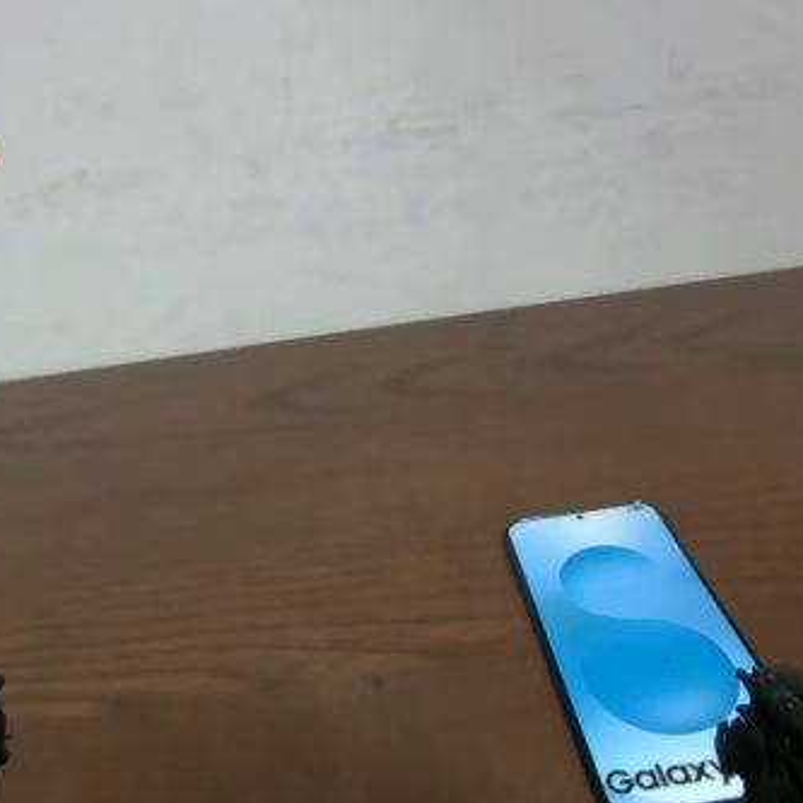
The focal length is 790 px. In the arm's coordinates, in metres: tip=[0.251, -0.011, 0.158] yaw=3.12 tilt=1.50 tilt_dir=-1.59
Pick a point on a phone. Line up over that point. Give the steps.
Phone: at (645, 642)
Spot straight below the gripper: below the picture
Error right in the picture: about 0.098 m
Error up in the picture: about 0.161 m
Picture right, in the arm's axes = (cos(yaw), sin(yaw)) = (cos(3.12), sin(3.12)) = (-1.000, 0.022)
Picture up, in the arm's axes = (-sin(yaw), cos(yaw)) = (-0.022, -1.000)
Move = error right * picture right + error up * picture up = 0.098 * (-1.000, 0.022) + 0.161 * (-0.022, -1.000) = (-0.102, -0.159) m
Target = tip + move = (0.251, -0.011) + (-0.102, -0.159) = (0.149, -0.170) m
Length of the move = sqrt((-0.102)^2 + (-0.159)^2) = 0.189 m
Lined up before moving (within 0.02 m)? 0.189 >= 0.02, so no
